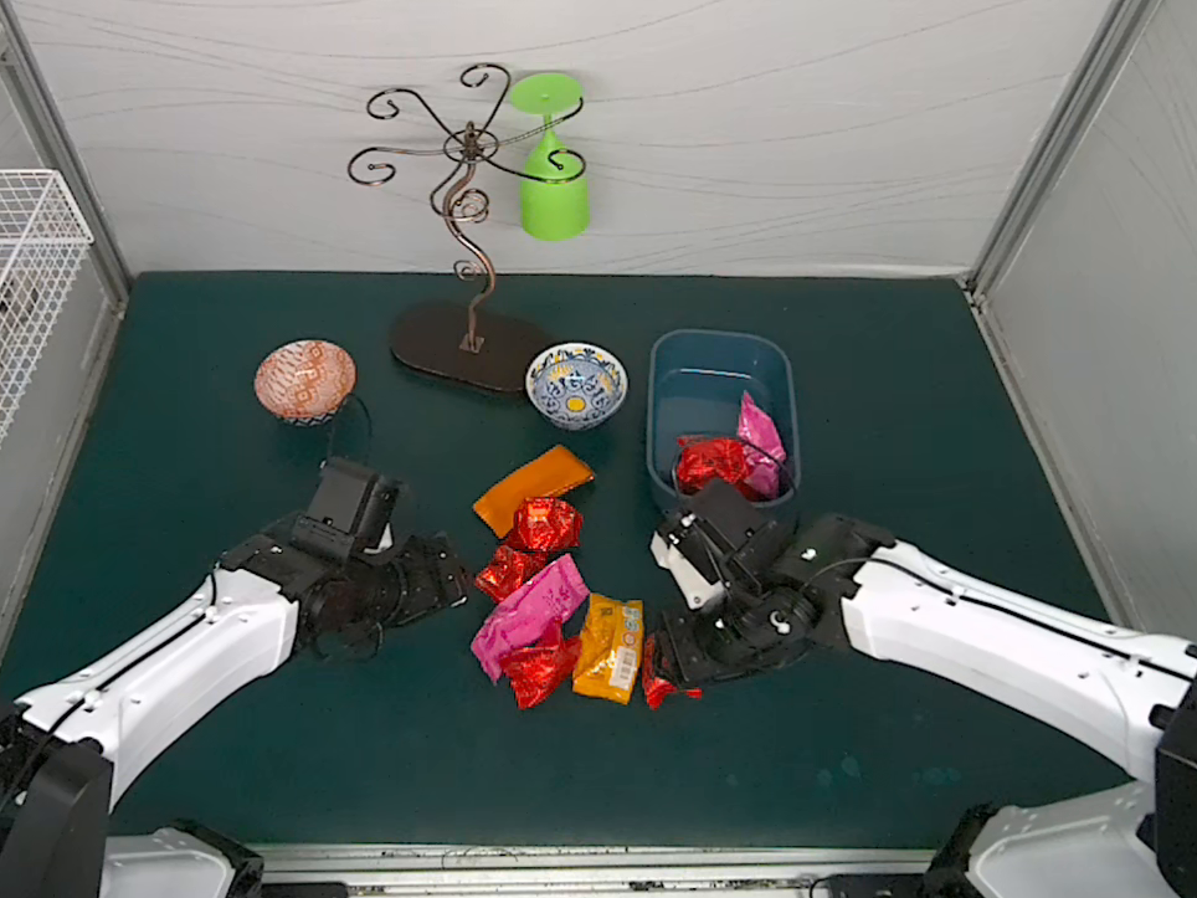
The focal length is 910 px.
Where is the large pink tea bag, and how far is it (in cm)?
(551, 596), 90.7 cm
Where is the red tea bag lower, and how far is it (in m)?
(542, 668), 0.865 m
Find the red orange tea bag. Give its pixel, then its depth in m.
(544, 522), 0.968 m
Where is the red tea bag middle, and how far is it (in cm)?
(508, 565), 93.8 cm
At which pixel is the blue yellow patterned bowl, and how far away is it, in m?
(575, 384), 1.121 m
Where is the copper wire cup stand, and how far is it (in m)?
(471, 349), 1.148 m
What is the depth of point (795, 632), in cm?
60.0
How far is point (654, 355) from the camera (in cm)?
107.7
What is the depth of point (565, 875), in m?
0.787
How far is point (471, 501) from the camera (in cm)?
100.7
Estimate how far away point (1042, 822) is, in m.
0.598
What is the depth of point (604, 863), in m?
0.804
